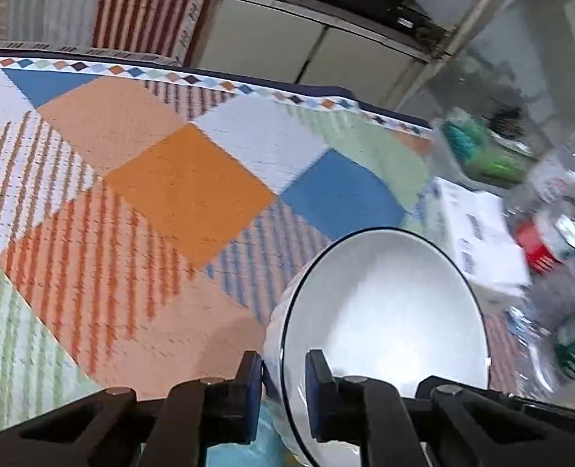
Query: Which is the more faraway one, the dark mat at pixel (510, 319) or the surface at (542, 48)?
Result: I can't answer that: there isn't a dark mat in the photo.
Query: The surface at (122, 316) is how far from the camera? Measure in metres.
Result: 0.300 m
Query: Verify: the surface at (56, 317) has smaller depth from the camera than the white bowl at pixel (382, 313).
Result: No
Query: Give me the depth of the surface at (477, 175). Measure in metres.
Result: 0.493 m
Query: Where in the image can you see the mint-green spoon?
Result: There isn't a mint-green spoon in this view.
